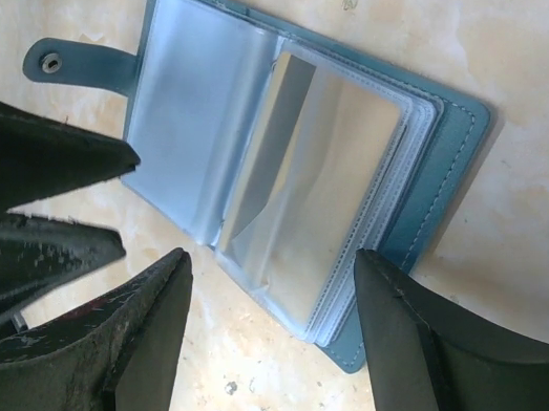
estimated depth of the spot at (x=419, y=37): 0.139 metres
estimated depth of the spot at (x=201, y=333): 0.229 metres
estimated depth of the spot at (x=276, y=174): 0.174 metres
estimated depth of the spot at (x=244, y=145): 0.186 metres
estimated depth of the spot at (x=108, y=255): 0.151 metres
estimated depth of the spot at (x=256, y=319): 0.201 metres
